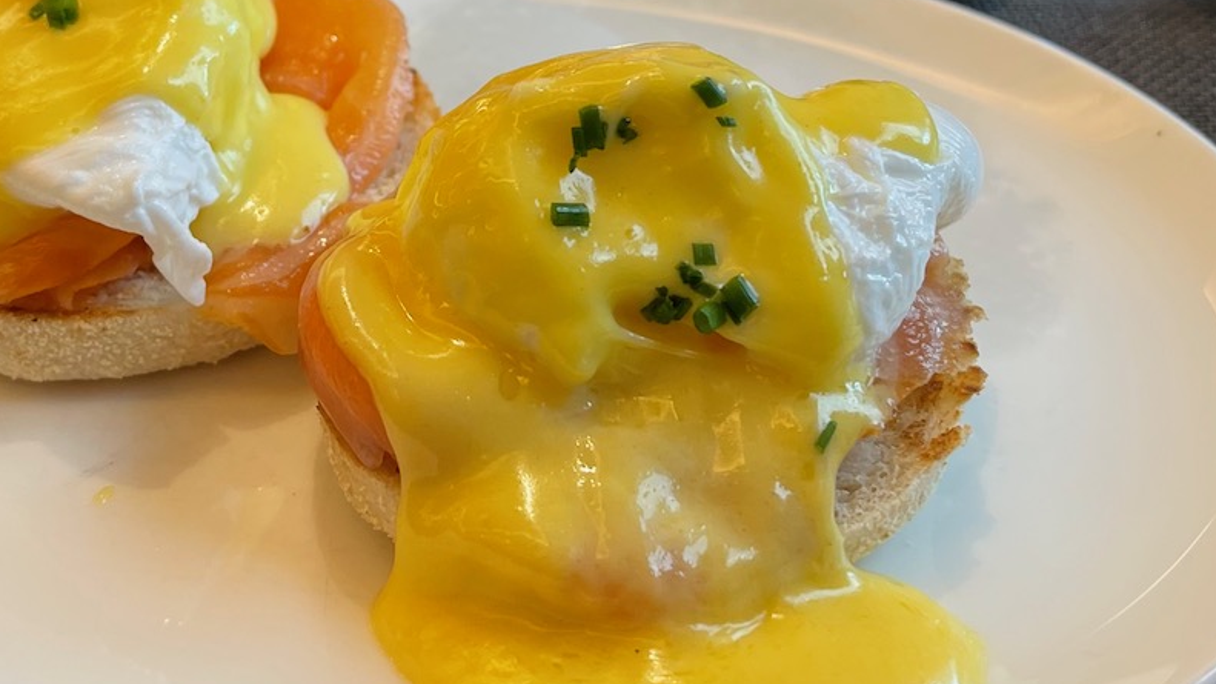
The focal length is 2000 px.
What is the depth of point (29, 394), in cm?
35.3
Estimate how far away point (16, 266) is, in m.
0.35
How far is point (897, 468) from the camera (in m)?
0.31
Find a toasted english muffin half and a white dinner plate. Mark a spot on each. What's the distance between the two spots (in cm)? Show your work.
Toasted english muffin half: at (861, 477), depth ≈ 31.0 cm
White dinner plate: at (257, 580), depth ≈ 31.2 cm
Gap in the image plane ≈ 9.5 cm
Depth gap = 31.2 - 31.0 = 0.2 cm
Straight-line distance = √(gap in the image plane² + depth gap²) = √(9.5² + 0.2²) = 9.5 cm
